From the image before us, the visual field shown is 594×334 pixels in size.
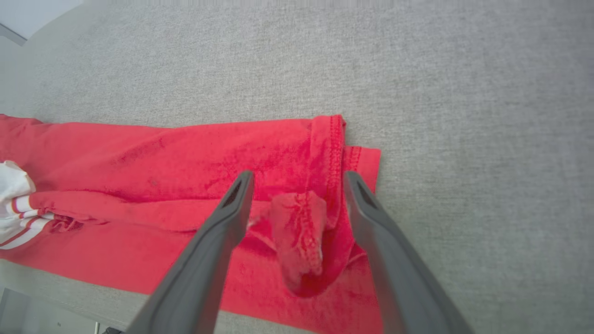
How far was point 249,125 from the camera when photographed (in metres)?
0.162

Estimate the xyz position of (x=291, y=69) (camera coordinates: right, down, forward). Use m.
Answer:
(-0.003, -0.075, 0.178)

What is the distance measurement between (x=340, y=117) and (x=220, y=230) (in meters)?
0.100

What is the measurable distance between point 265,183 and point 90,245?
16.9 centimetres

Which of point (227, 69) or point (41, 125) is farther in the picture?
point (41, 125)

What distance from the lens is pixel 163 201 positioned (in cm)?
17.0

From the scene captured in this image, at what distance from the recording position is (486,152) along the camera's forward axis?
0.421 ft

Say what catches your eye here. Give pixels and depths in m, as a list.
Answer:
- stitched hem (335,147): 0.137 m

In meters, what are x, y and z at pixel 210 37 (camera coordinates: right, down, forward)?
(-0.084, -0.125, 0.220)

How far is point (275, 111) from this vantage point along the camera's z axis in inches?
6.73

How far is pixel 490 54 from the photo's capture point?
14.1cm

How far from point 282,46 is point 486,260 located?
20.0cm

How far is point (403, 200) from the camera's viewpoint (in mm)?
134

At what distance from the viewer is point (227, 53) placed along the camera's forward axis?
8.05 inches

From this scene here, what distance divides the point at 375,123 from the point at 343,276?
0.096 meters

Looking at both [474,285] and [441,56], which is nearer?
[474,285]

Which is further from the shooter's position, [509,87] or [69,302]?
[69,302]

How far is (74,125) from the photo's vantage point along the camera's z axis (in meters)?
0.229
